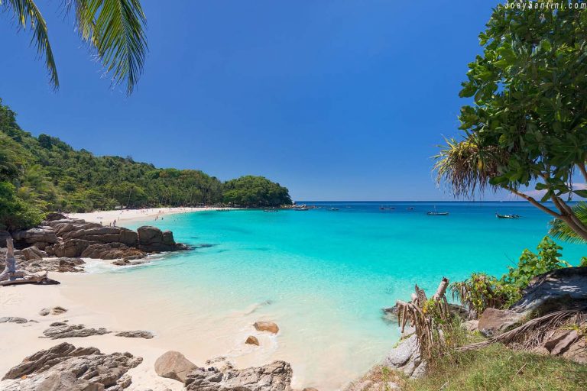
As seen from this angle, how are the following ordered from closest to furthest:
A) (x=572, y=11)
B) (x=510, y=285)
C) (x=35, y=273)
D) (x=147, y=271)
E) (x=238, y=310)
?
(x=572, y=11)
(x=510, y=285)
(x=238, y=310)
(x=35, y=273)
(x=147, y=271)

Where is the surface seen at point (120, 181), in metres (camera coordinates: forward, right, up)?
(75.12, -49.14, 4.01)

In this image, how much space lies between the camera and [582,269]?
4.41 m

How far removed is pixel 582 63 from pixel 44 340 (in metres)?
10.1

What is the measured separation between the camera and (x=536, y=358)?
3037 mm

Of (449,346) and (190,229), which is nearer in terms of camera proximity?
(449,346)

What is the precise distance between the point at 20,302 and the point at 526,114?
13.4 meters

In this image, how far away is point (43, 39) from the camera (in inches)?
161

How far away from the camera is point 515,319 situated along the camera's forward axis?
4070 millimetres

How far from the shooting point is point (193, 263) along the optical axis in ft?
53.3

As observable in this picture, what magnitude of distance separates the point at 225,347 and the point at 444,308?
16.7ft

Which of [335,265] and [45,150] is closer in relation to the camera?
[335,265]

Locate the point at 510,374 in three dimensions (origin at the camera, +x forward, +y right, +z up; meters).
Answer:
(2.80, 2.29, -1.90)

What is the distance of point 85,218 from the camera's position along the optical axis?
3997cm

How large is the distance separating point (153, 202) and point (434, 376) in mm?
85783

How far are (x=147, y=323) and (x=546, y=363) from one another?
864 centimetres

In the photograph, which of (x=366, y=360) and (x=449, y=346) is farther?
(x=366, y=360)

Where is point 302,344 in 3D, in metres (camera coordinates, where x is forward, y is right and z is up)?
(6.80, 0.23, -3.82)

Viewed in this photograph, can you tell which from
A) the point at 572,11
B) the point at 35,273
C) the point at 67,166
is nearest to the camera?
the point at 572,11

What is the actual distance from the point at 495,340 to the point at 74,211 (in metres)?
61.2

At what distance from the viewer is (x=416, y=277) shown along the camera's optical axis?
13695mm

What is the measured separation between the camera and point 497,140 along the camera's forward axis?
10.6 feet

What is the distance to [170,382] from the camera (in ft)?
15.4
